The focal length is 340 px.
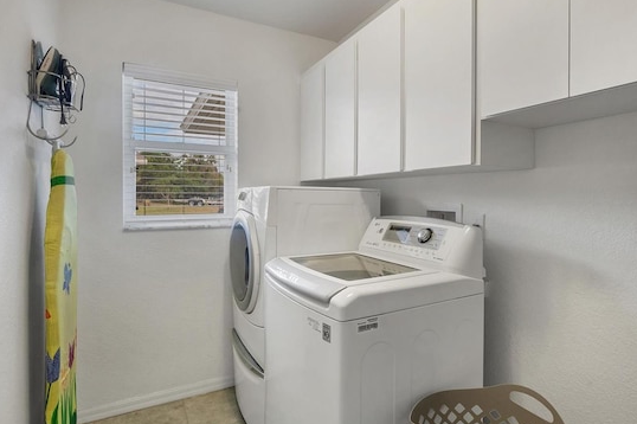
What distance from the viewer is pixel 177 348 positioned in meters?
2.34

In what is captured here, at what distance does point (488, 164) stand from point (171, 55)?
6.79 feet

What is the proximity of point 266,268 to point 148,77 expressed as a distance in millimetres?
1519

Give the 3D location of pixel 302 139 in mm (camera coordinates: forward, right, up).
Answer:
(2556, -113, 551)

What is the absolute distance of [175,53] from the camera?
7.40ft

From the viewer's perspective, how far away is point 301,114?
2.58 meters

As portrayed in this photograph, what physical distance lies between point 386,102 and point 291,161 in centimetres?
114

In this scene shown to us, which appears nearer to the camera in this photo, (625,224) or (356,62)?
(625,224)

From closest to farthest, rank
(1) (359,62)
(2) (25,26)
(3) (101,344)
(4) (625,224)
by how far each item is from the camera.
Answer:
(4) (625,224), (2) (25,26), (1) (359,62), (3) (101,344)

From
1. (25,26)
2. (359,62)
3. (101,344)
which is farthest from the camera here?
(101,344)

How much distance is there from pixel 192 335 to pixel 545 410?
2026 millimetres

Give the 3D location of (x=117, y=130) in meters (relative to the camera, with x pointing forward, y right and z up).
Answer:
(2.14, -1.21, 0.50)

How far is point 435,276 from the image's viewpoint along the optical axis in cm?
127

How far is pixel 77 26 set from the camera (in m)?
2.03

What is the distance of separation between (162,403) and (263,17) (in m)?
2.65

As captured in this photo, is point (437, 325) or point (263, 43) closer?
point (437, 325)

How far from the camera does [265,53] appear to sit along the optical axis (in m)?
2.50

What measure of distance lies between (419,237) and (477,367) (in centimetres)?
56

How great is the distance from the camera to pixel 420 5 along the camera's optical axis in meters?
1.37

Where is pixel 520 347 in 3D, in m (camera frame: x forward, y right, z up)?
(1.38, 0.84, -0.56)

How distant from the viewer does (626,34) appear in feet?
2.46

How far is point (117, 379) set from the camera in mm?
2205

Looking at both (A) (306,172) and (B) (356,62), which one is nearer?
(B) (356,62)
